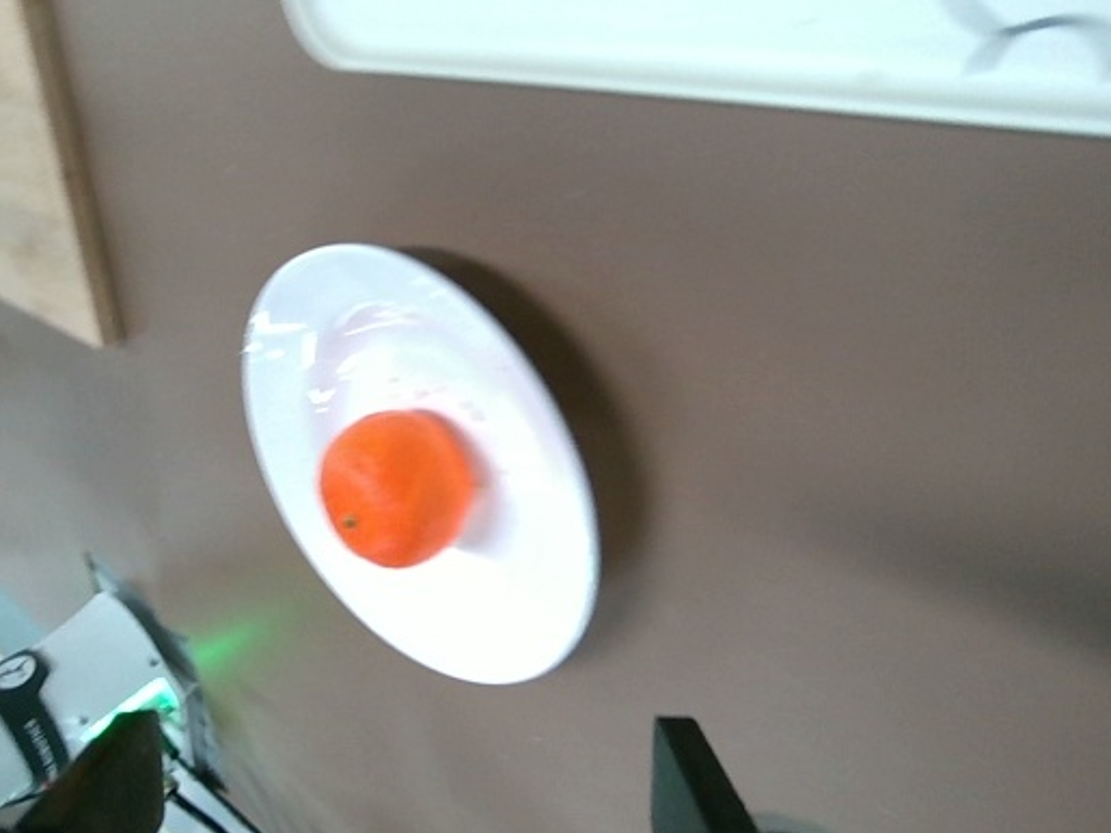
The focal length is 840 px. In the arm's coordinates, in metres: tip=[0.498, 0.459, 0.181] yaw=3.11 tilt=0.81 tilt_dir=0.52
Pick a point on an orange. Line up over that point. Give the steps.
Orange: at (400, 486)
Spot straight below the gripper: (782, 411)
Offset right in the image ≈ -0.136 m
Offset up in the image ≈ -0.062 m
Image right, in the arm's axes = (cos(yaw), sin(yaw)) = (cos(3.11), sin(3.11)) = (-1.000, 0.032)
Image up, in the arm's axes = (-sin(yaw), cos(yaw)) = (-0.032, -1.000)
Move = offset right × image right + offset up × image up = -0.136 × (-1.000, 0.032) + (-0.062) × (-0.032, -1.000) = (0.138, 0.058) m
New position = tip + move = (0.498, 0.459) + (0.138, 0.058) = (0.636, 0.517) m
Length of the move = √(0.138² + 0.058²) = 0.150 m
Lined up before moving (within 0.02 m)? 0.150 ≥ 0.02, so no
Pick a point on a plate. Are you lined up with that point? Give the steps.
Plate: at (361, 331)
Spot straight below the gripper: (782, 411)
Offset right in the image ≈ -0.196 m
Offset up in the image ≈ -0.017 m (measured in the arm's xy plane; from this camera angle, the point appears above the landing spot)
Image right, in the arm's axes = (cos(yaw), sin(yaw)) = (cos(3.11), sin(3.11)) = (-1.000, 0.032)
Image up, in the arm's axes = (-sin(yaw), cos(yaw)) = (-0.032, -1.000)
Move = offset right × image right + offset up × image up = -0.196 × (-1.000, 0.032) + (-0.017) × (-0.032, -1.000) = (0.197, 0.011) m
New position = tip + move = (0.498, 0.459) + (0.197, 0.011) = (0.695, 0.470) m
Length of the move = √(0.197² + 0.011²) = 0.197 m
Lined up (within 0.02 m)? 0.197 ≥ 0.02, so no
